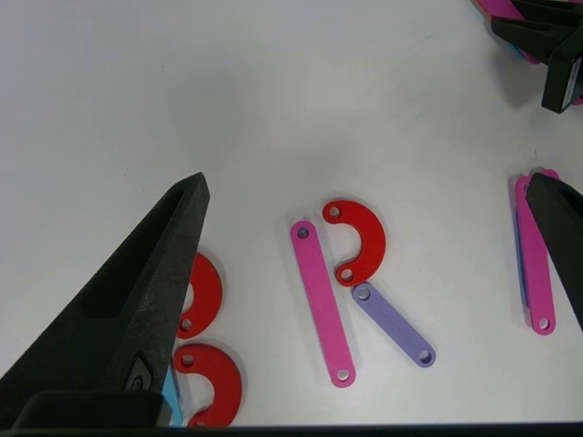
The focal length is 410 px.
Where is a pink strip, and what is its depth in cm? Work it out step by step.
Pixel: (304, 234)
Edges: (300, 222), (346, 387)
Span in pixels = sqrt((346 - 300)^2 + (387 - 222)^2) = 171 px
Real span ≈ 13.1 cm
Depth = focal length * real span / span in pixels = 410 * 13.1 / 171 = 31.4 cm
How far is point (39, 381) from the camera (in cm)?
6.3
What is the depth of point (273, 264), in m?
0.325
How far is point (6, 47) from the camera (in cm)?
31.8
